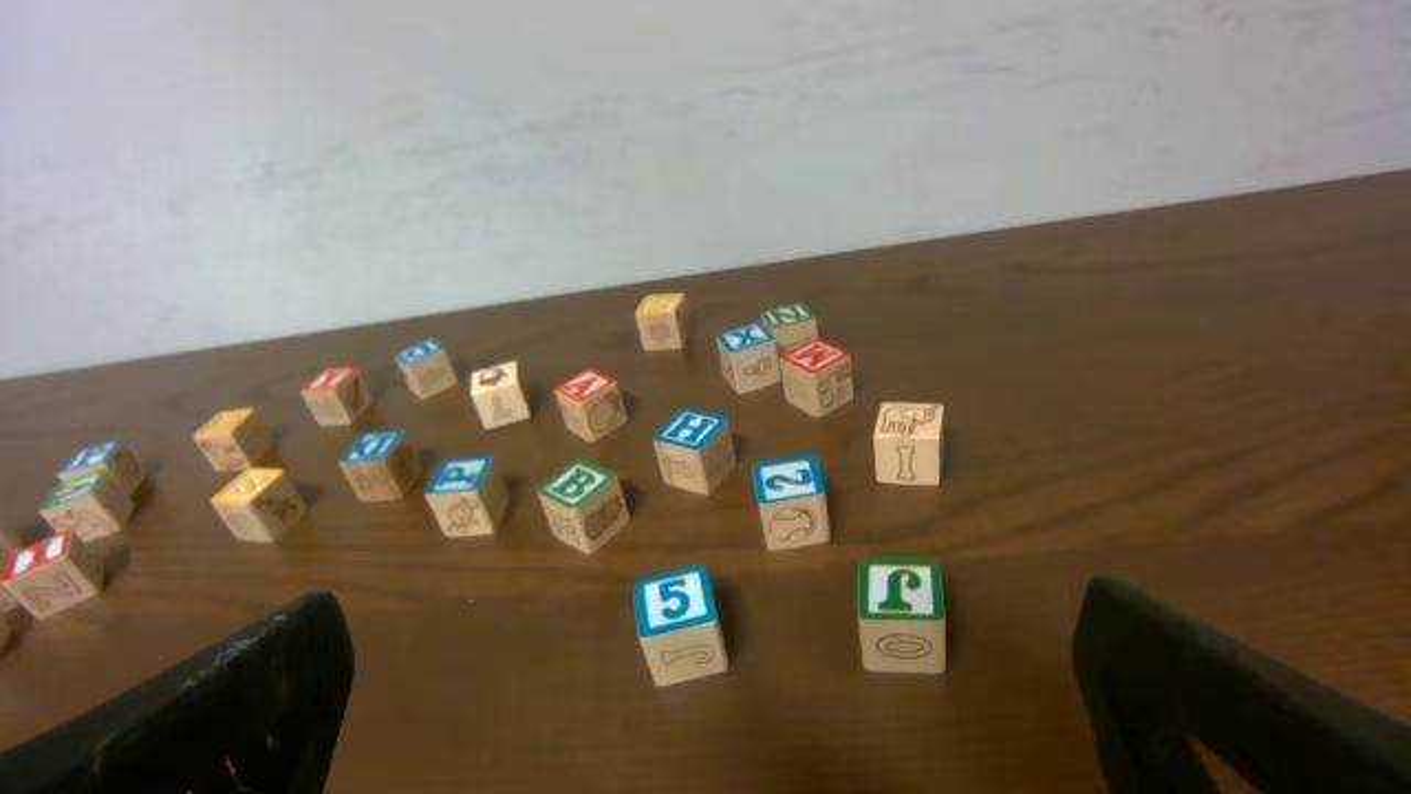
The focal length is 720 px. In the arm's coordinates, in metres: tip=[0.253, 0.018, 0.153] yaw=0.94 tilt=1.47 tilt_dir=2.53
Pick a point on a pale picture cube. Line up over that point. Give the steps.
Pale picture cube: at (909, 448)
Going straight down, the gripper lands: below the picture
Error right in the picture ≈ 0.073 m
Error up in the picture ≈ 0.217 m
Picture right, in the arm's axes = (cos(yaw), sin(yaw)) = (cos(0.94), sin(0.94)) = (0.590, 0.808)
Picture up, in the arm's axes = (-sin(yaw), cos(yaw)) = (-0.808, 0.590)
Move = error right * picture right + error up * picture up = 0.073 * (0.590, 0.808) + 0.217 * (-0.808, 0.590) = (-0.132, 0.187) m
Goal = tip + move = (0.253, 0.018) + (-0.132, 0.187) = (0.121, 0.205) m
Length of the move = sqrt((-0.132)^2 + 0.187^2) = 0.229 m
Lined up already (within 0.02 m)? 0.229 >= 0.02, so no
